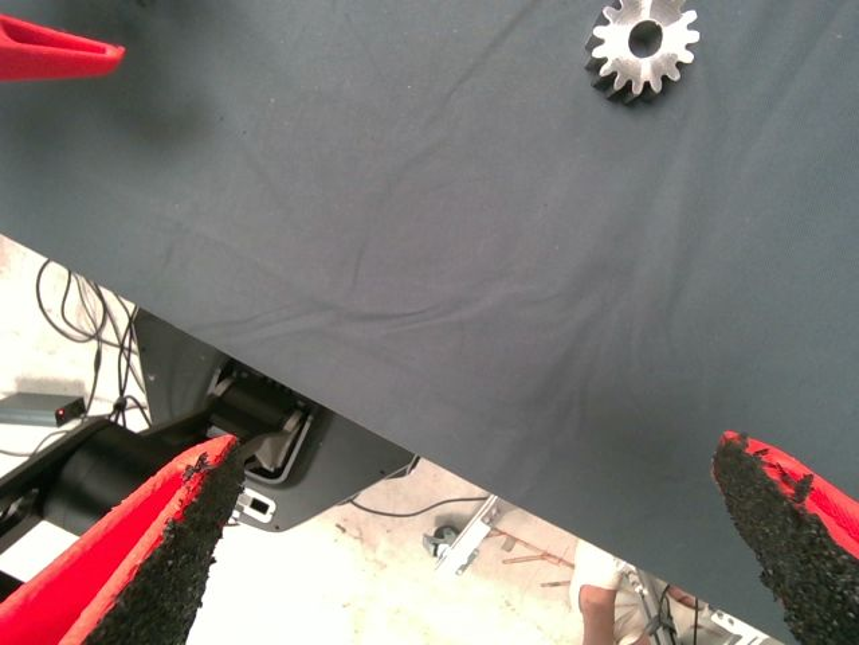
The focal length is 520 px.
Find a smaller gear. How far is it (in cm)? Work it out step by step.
Pixel: (639, 40)
Edges: (589, 51), (690, 51)
Size in pixels = 690 - 589 = 101 px
Physical size ≈ 4.9 cm
Depth = focal length · physical size / size in pixels = 520 · 4.9 / 101 = 25.2 cm
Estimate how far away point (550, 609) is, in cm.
132.0
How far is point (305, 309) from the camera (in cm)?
33.8
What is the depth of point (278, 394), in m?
0.939
